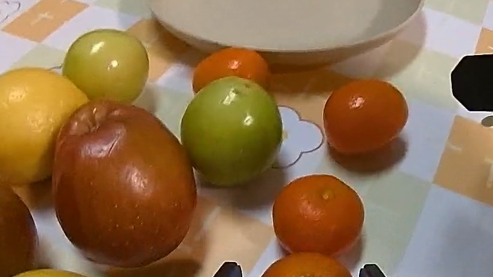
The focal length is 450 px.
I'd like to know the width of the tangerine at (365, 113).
about 0.04 metres
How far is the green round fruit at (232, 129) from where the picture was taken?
about 0.18 metres
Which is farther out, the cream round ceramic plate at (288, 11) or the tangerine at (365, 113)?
the cream round ceramic plate
